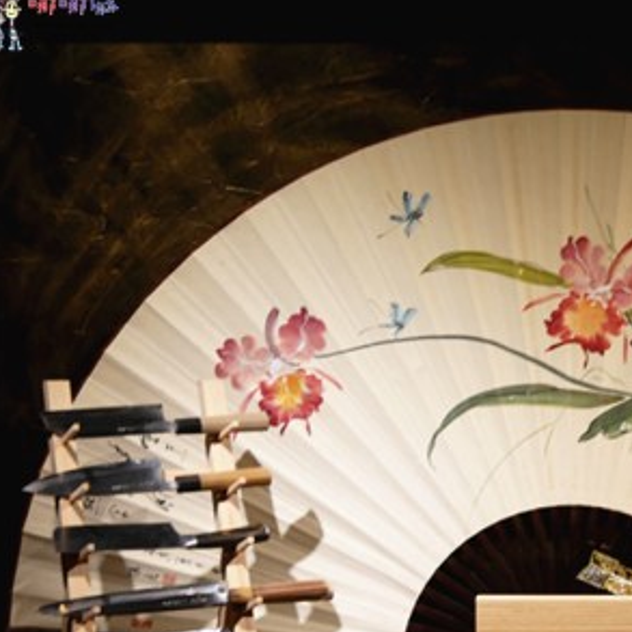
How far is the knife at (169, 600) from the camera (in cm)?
234.5
